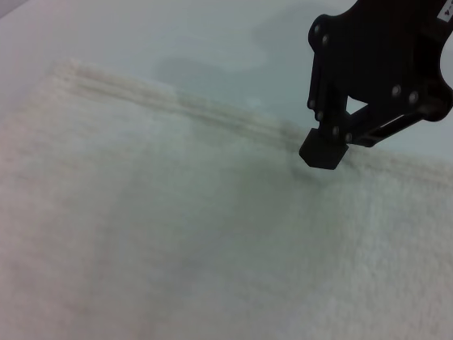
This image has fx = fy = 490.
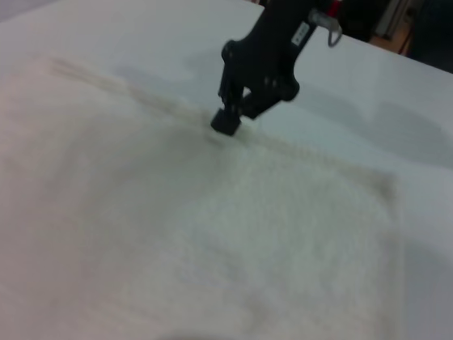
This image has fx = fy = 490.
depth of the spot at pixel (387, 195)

45.1 centimeters.

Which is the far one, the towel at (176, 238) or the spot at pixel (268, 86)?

The spot at pixel (268, 86).

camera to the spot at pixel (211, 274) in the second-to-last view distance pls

25.4 centimeters.

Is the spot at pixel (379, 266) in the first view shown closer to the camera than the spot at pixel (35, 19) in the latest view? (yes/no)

Yes.

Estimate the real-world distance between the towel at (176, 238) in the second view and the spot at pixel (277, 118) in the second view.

22.2 centimeters.

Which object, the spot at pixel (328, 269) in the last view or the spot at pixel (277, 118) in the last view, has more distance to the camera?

The spot at pixel (277, 118) in the last view.

